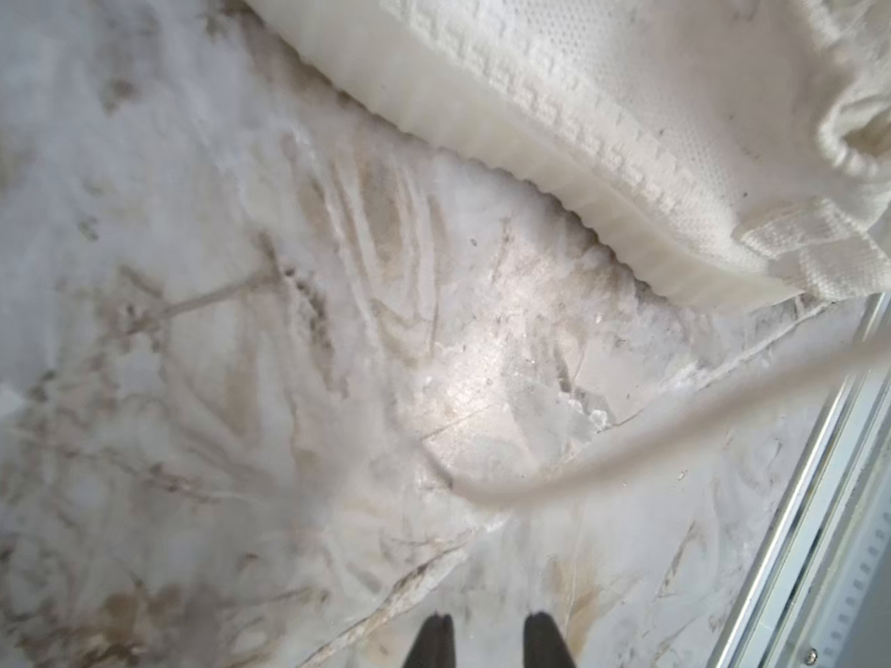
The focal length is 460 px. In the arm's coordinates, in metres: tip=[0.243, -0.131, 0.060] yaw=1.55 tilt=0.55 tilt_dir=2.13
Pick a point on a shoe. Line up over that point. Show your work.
Shoe: pixel (708, 89)
Spot straight below the gripper: (414, 526)
Error right in the picture ~ 0.054 m
Error up in the picture ~ 0.106 m
Picture right, in the arm's axes = (cos(yaw), sin(yaw)) = (cos(1.55), sin(1.55)) = (0.021, 1.000)
Picture up, in the arm's axes = (-sin(yaw), cos(yaw)) = (-1.000, 0.021)
Move = error right * picture right + error up * picture up = 0.054 * (0.021, 1.000) + 0.106 * (-1.000, 0.021) = (-0.105, 0.056) m
Target = tip + move = (0.243, -0.131) + (-0.105, 0.056) = (0.138, -0.075) m
Length of the move = sqrt((-0.105)**2 + 0.056**2) = 0.119 m
Already lined up (within 0.02 m)? 0.119 >= 0.02, so no
